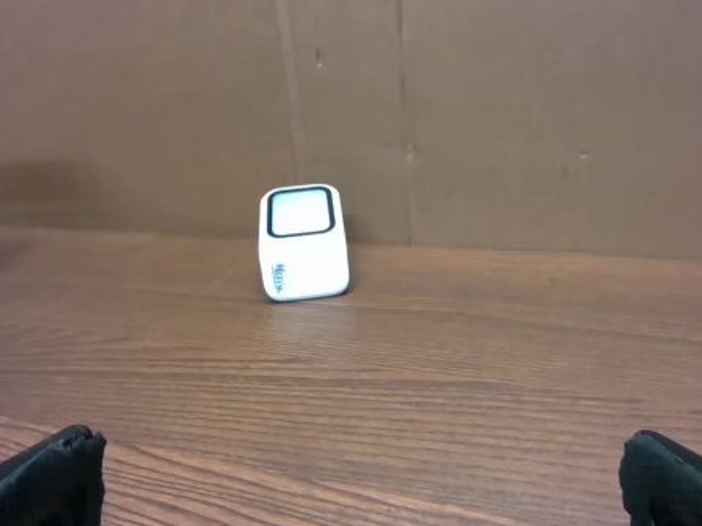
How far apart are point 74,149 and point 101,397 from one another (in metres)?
0.503

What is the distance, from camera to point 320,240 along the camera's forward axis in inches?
20.93

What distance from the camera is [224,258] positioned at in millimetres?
673

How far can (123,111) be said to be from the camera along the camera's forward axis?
728mm

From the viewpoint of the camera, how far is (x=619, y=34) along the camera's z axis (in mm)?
485

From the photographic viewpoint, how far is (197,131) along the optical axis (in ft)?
2.301

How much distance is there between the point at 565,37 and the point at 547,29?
0.75 inches

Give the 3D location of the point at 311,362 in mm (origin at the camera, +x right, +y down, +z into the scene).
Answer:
(-33, 85, 446)

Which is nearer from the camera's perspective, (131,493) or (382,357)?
(131,493)

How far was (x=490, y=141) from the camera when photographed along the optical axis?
57.2 centimetres

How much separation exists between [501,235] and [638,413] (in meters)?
0.299

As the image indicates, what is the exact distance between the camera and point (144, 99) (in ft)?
2.324

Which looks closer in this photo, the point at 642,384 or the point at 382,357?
the point at 642,384

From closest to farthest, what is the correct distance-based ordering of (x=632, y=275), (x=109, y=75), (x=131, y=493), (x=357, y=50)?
1. (x=131, y=493)
2. (x=632, y=275)
3. (x=357, y=50)
4. (x=109, y=75)

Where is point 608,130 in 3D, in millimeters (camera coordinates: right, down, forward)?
(268, -138, 525)

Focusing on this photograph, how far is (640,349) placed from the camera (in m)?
0.416

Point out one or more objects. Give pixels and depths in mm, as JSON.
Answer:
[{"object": "scanner", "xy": [303, 242], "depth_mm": 531}, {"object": "brown cardboard wall", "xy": [589, 109], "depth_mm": 523}]

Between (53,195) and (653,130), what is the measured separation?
33.51 inches
